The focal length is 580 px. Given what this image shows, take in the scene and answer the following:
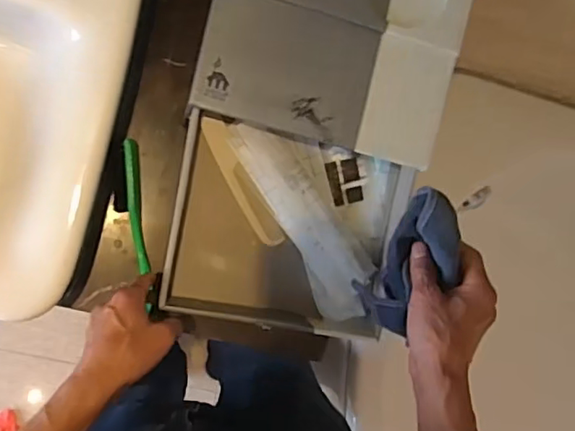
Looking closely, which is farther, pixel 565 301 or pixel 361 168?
pixel 565 301

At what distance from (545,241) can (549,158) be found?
0.729ft

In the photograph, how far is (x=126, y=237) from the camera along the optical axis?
2.152ft

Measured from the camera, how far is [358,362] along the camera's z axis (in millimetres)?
918

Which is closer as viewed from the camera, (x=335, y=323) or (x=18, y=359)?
(x=335, y=323)

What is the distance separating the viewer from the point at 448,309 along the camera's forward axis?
0.502 metres

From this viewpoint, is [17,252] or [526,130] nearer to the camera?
[17,252]

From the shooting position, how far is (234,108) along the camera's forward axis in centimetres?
56.1

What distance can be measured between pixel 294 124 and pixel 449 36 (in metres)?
0.182

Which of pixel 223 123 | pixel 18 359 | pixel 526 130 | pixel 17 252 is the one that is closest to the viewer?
pixel 17 252

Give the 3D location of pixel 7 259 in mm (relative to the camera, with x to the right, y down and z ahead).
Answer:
(-274, 43, 541)

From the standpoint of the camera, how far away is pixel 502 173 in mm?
1626

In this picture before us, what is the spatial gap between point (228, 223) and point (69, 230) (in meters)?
0.166

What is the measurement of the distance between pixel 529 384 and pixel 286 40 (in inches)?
57.14

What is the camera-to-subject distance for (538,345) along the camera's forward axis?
1655 mm

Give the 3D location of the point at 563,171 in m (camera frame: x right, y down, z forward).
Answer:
(0.692, -0.106, 1.527)

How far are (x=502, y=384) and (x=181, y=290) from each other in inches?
55.00

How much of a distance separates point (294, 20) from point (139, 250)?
0.977 feet

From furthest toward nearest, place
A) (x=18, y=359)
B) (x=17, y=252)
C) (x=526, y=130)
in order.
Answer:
(x=526, y=130), (x=18, y=359), (x=17, y=252)

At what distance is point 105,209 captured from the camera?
0.654m

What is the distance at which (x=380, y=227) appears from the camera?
0.644 meters

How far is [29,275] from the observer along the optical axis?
0.535 meters

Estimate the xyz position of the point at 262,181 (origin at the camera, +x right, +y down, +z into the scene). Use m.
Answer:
(-0.027, -0.035, 0.601)
